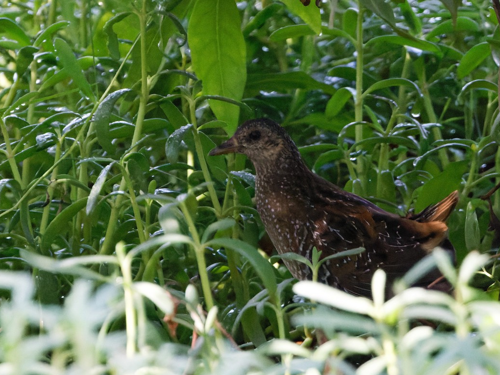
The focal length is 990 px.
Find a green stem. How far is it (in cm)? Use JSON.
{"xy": [204, 162], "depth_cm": 61.0}
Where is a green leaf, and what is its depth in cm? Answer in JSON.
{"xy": [285, 82], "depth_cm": 76.9}
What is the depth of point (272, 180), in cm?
73.9
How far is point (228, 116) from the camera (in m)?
0.65
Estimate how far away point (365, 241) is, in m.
0.68
